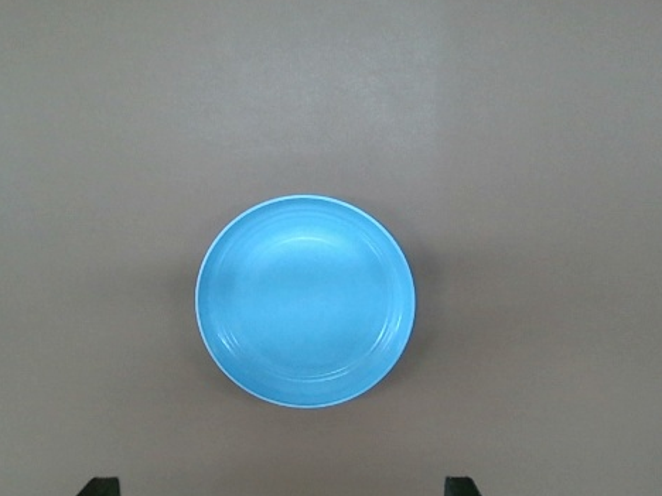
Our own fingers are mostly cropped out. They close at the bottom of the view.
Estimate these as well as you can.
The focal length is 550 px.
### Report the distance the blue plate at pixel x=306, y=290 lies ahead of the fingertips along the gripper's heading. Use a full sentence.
Looking down the gripper's axis, the fingertips are behind the blue plate by 35.4 cm.

